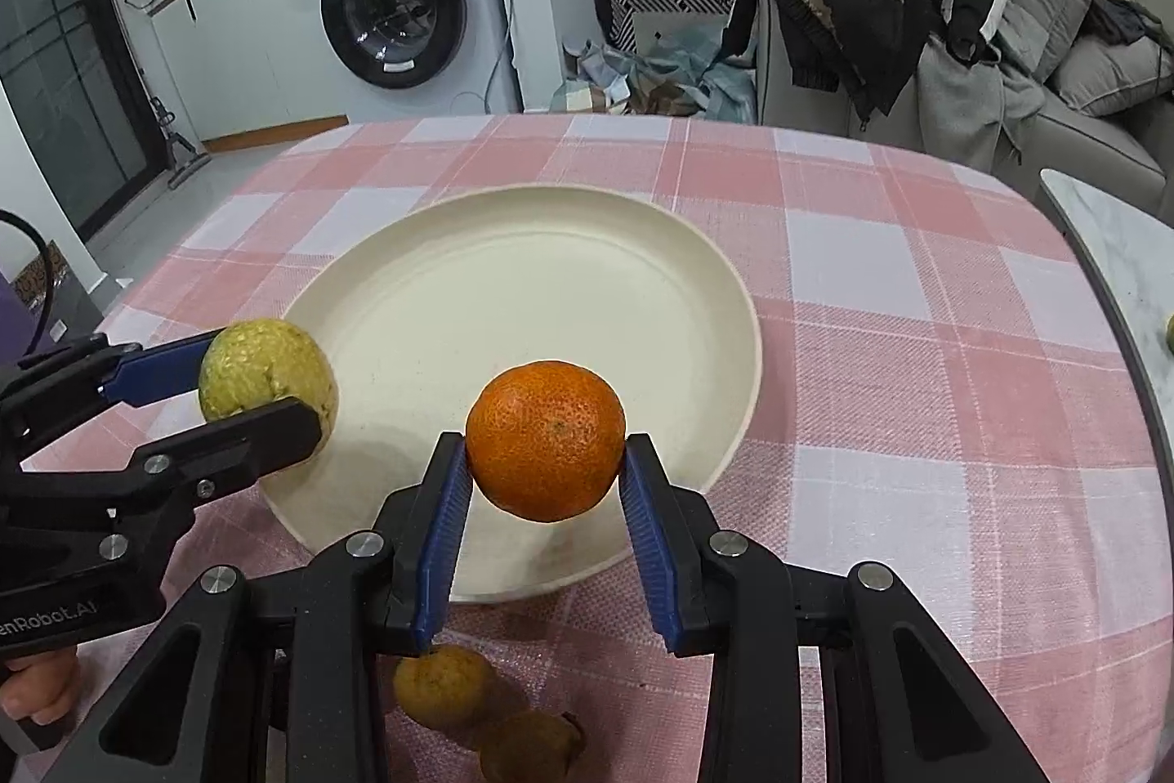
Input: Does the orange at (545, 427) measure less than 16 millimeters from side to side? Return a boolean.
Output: false
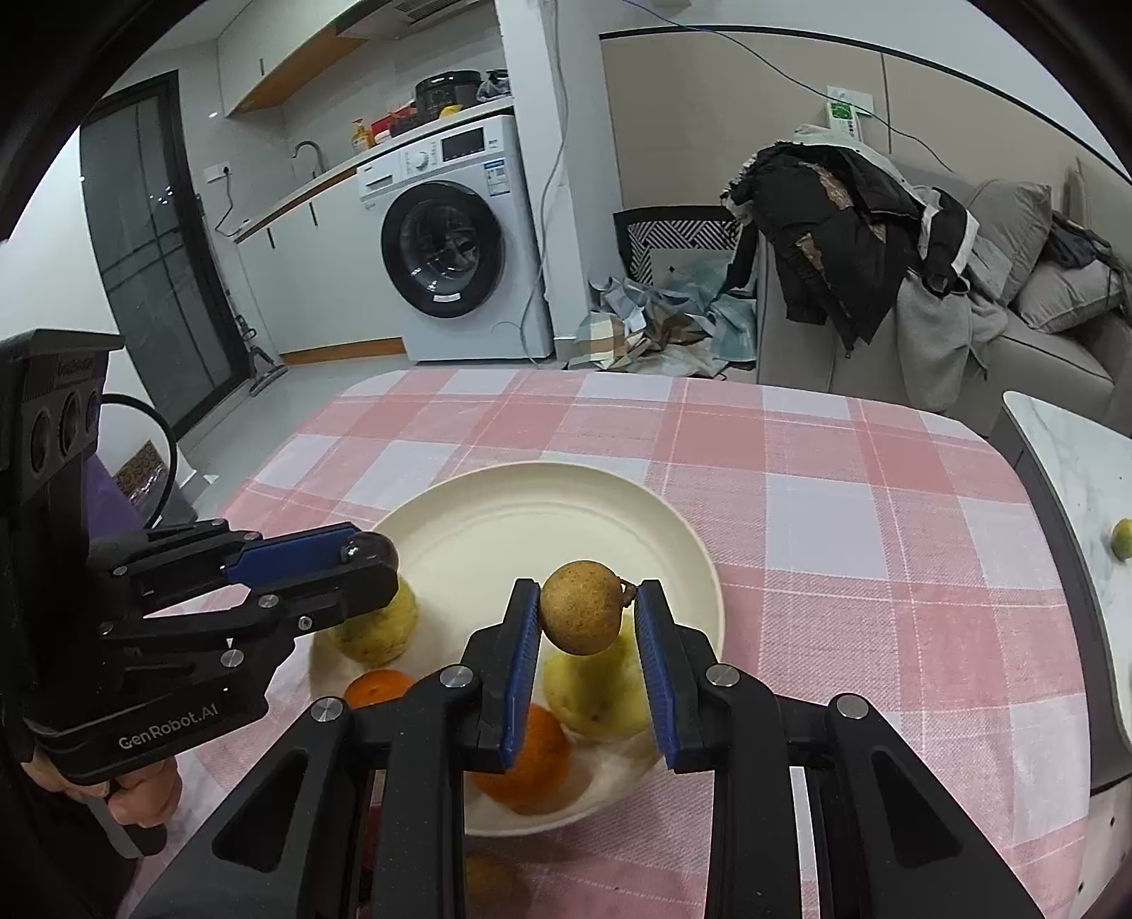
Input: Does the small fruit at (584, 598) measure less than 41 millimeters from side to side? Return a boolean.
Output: true
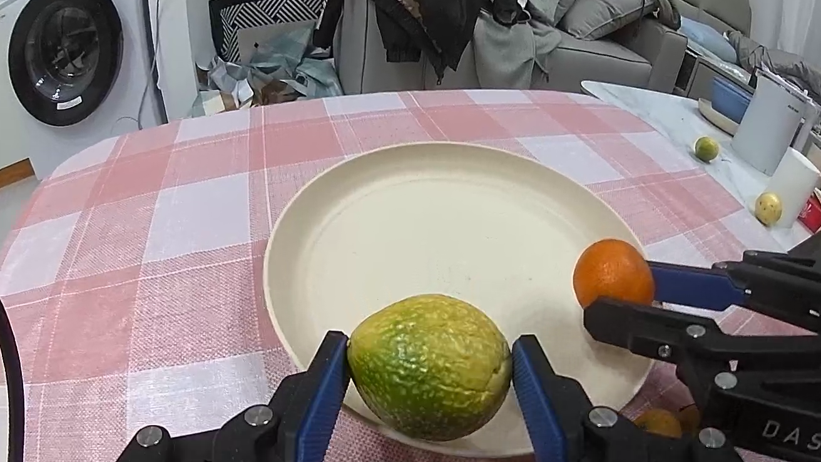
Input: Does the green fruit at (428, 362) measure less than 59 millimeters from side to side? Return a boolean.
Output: true
